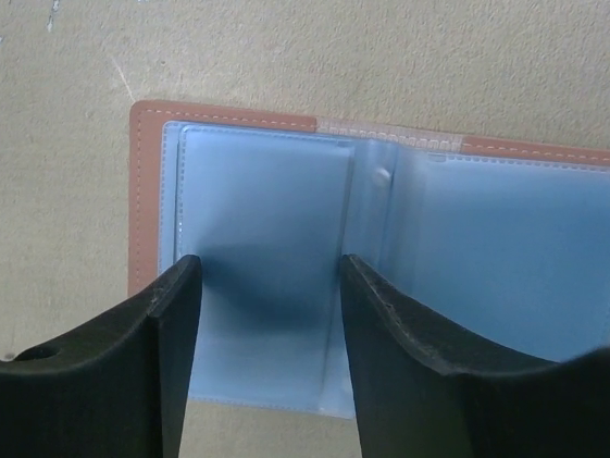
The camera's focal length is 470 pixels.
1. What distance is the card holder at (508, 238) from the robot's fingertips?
73 mm
